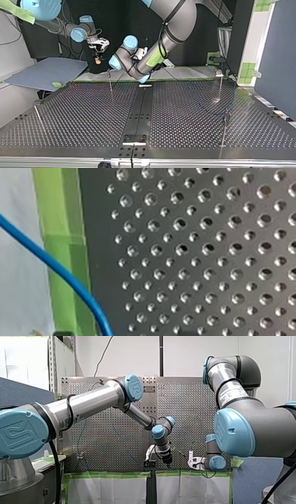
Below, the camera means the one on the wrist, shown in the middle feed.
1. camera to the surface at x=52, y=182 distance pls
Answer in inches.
around 14.8 inches
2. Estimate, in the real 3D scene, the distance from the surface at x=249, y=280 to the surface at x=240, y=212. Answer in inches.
around 2.1 inches
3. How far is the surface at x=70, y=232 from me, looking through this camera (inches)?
around 15.2 inches
